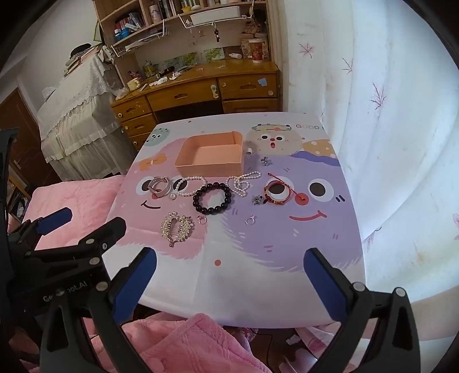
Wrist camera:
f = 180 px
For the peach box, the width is 18 centimetres.
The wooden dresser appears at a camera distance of 85 centimetres.
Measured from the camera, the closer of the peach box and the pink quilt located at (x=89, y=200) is the peach box.
